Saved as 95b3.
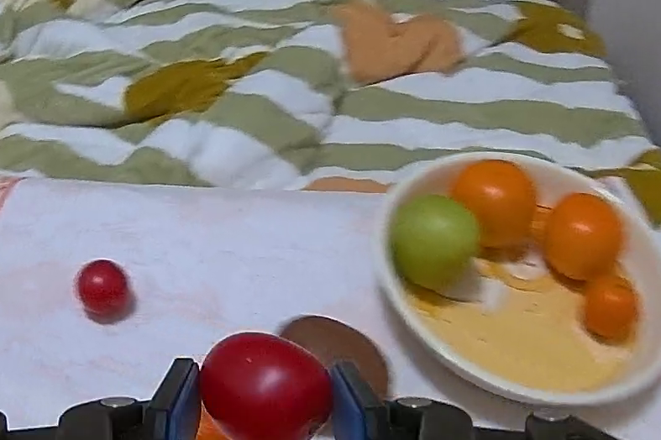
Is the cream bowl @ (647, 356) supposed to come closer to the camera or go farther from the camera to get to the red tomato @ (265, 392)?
closer
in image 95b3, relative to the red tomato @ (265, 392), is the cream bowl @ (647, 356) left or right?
right
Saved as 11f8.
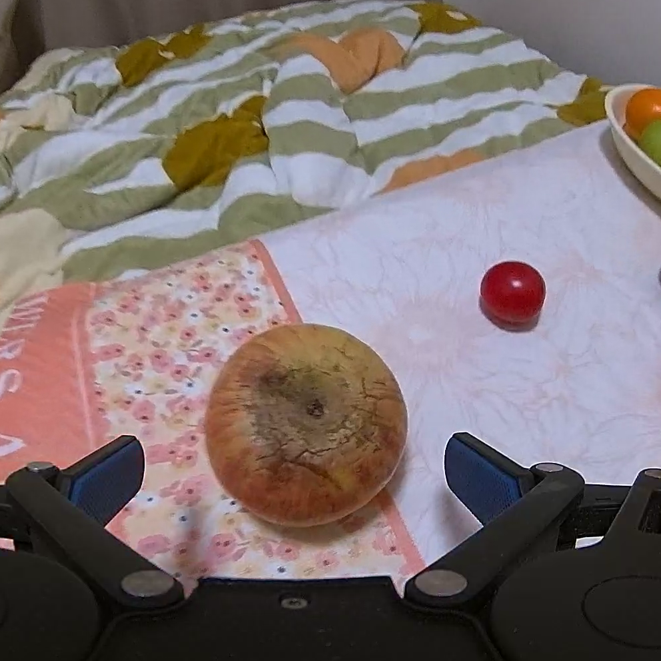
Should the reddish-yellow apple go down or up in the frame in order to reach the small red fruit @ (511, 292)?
up
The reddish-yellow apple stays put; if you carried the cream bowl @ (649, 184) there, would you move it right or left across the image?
left
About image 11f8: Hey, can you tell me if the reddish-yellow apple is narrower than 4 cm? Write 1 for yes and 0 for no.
0
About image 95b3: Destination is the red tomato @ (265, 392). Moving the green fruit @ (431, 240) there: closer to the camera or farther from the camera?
closer
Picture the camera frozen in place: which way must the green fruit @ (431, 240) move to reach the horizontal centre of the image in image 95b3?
left
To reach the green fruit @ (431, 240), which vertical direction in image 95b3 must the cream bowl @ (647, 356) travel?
up
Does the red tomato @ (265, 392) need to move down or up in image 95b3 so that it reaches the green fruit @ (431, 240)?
up
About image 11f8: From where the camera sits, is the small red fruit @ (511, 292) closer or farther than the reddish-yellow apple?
farther
